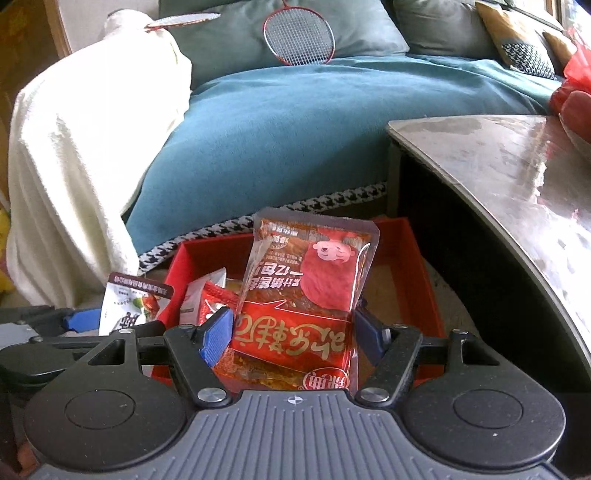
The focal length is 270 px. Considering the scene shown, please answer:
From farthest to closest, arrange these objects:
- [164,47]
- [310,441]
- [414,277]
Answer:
[164,47] > [414,277] > [310,441]

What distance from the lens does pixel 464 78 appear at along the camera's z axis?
0.393m

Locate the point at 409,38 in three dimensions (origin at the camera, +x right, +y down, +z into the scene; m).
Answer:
(0.399, -0.750, 0.702)

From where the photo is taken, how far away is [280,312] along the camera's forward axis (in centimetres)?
13.0

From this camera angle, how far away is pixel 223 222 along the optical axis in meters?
0.336

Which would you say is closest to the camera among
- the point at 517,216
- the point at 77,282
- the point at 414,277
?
the point at 517,216

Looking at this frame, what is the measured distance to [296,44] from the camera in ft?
2.019

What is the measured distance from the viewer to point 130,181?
0.322 m

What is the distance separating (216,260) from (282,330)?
25.1 cm

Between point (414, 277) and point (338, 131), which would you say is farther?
point (338, 131)

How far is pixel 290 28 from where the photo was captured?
1.965ft

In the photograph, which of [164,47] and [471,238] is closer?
[471,238]

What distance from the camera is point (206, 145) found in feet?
1.063

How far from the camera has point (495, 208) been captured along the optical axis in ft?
0.607

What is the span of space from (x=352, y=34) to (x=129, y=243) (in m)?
0.811

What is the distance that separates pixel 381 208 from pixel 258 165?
0.189 meters

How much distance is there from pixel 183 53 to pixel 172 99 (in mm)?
295

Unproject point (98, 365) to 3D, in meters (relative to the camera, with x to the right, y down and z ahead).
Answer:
(-0.056, 0.033, 0.058)

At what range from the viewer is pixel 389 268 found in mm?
336

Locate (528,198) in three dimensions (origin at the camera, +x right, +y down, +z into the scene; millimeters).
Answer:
(216, -47, 187)

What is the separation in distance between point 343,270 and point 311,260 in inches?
0.66

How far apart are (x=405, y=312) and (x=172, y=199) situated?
30.8cm

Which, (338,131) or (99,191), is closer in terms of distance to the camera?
(99,191)
